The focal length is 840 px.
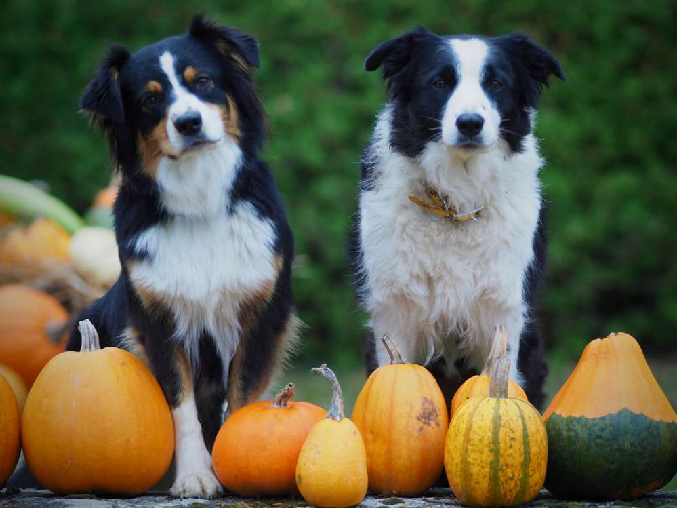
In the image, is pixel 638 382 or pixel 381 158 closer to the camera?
pixel 638 382

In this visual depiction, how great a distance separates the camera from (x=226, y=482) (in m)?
3.01

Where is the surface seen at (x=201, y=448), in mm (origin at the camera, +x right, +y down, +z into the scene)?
(-517, 735, 3172)

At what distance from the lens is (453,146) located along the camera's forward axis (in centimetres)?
318

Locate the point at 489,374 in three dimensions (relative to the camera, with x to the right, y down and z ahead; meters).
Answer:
(0.53, 0.42, 2.94)

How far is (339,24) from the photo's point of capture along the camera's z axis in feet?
21.2

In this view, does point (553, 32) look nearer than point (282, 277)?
No

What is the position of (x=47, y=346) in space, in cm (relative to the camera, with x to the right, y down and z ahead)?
(-153, 49, 442)

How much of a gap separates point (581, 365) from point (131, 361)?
1.62 meters

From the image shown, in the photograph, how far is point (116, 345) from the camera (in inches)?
136

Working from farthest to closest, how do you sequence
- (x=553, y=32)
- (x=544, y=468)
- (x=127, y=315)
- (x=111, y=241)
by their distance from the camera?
(x=553, y=32) → (x=111, y=241) → (x=127, y=315) → (x=544, y=468)

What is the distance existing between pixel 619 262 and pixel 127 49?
4.50 meters

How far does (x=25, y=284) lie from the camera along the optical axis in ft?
15.8

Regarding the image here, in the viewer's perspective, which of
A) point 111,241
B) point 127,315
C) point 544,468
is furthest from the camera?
point 111,241

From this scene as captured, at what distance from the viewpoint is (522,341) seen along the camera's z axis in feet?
11.8

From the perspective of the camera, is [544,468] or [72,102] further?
[72,102]

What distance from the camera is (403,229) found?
11.0 ft

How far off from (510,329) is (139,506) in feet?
5.15

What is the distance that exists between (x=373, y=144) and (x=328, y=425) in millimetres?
1380

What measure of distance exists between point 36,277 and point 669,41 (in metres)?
4.83

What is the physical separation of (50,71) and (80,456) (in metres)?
4.33

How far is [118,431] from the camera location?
296cm

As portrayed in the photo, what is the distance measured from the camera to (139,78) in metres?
3.12
